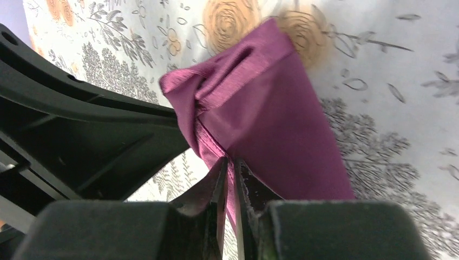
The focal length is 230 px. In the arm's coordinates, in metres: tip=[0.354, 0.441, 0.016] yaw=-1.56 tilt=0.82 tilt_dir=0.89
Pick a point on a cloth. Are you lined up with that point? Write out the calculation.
Cloth: at (243, 98)
Where the gripper would land, going straight down: (230, 161)
Gap right in the image ≈ 0.012 m
Gap up in the image ≈ 0.043 m
Image right, in the arm's axes = (cos(yaw), sin(yaw)) = (cos(-1.56), sin(-1.56)) = (0.011, -1.000)
Image up, in the arm's axes = (-sin(yaw), cos(yaw)) = (1.000, 0.011)
Move = gap right × image right + gap up × image up = 0.012 × (0.011, -1.000) + 0.043 × (1.000, 0.011) = (0.043, -0.012) m
New position = tip + move = (0.354, 0.441) + (0.043, -0.012) = (0.397, 0.429) m
Distance to move = √(0.043² + (-0.012)²) = 0.045 m
Lined up (within 0.02 m)? 0.045 ≥ 0.02, so no
